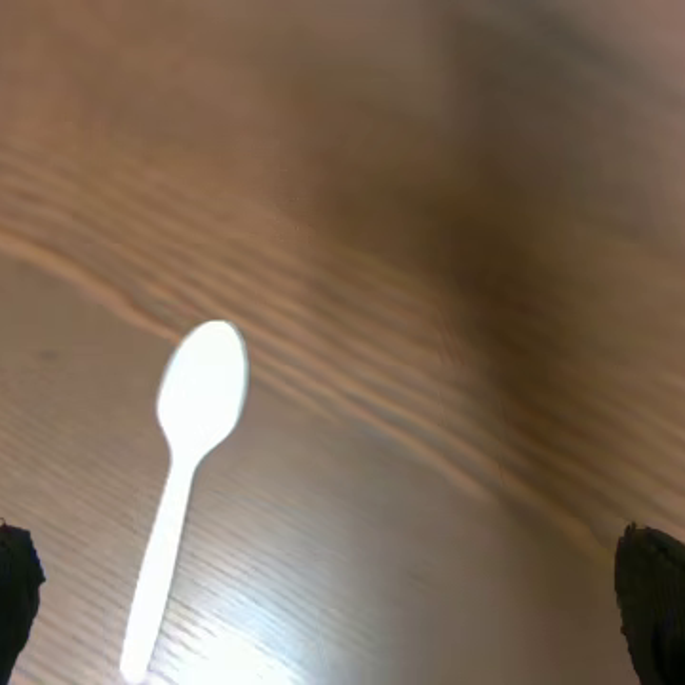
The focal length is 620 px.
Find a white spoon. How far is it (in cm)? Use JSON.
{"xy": [204, 387], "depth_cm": 30.1}
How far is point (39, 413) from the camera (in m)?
0.303
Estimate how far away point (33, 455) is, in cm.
30.0
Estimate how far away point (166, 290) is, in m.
0.308
